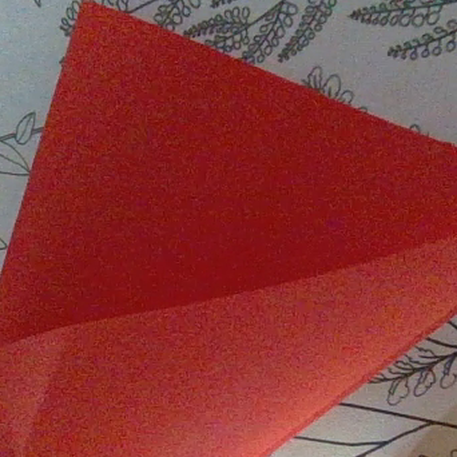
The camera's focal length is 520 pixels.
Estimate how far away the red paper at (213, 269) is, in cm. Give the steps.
Real size ≈ 7.3 cm
Edges: (62, 68), (322, 412)
Size in pixels = sqrt((322 - 62)^2 + (412 - 68)^2) = 431 px
Distance from the camera = focal length * real size / size in pixels = 520 * 7.3 / 431 = 8.8 cm
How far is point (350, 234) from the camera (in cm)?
8.0
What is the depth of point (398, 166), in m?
0.077
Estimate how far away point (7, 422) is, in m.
0.099
